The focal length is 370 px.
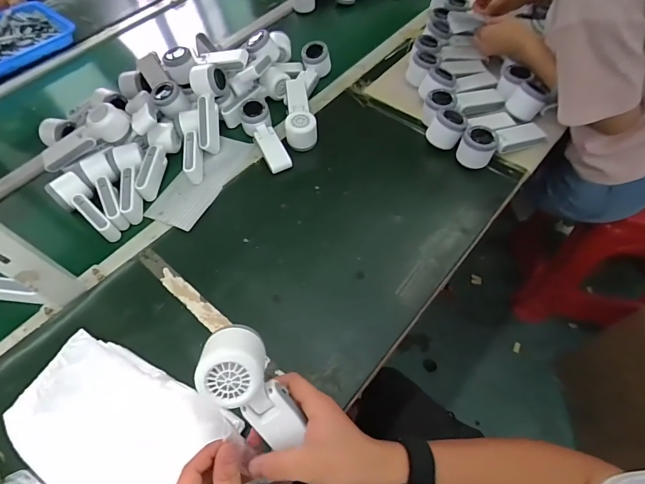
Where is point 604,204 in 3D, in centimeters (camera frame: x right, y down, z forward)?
(58.0, -7.7, 76.1)

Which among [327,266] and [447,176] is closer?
[327,266]

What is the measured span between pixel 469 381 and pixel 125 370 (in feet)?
3.48

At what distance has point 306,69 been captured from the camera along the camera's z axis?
80.1 cm

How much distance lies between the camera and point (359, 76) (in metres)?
0.81

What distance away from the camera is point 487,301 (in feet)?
4.25

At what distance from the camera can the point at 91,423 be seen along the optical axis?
431mm

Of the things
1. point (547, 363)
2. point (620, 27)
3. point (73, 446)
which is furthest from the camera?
point (547, 363)

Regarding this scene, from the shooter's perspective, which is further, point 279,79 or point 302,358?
point 279,79

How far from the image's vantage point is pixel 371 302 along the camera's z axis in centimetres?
54.2

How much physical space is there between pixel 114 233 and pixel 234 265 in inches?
8.84

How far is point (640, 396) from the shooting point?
0.73 meters

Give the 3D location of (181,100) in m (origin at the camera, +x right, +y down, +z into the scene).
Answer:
(-0.280, -0.283, 0.738)

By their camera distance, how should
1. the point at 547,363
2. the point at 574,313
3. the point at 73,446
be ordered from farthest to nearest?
the point at 547,363 > the point at 574,313 > the point at 73,446

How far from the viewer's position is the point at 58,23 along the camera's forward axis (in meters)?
1.04

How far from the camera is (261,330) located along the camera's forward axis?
52.6 cm

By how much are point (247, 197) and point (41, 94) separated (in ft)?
3.81

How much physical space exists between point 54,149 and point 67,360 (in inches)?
16.16

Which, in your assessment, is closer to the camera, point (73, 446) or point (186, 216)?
point (73, 446)

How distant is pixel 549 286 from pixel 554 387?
302mm

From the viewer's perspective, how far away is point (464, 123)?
651mm

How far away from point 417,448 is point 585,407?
30.18 inches

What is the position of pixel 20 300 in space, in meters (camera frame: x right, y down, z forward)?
(-0.485, 0.094, 0.595)
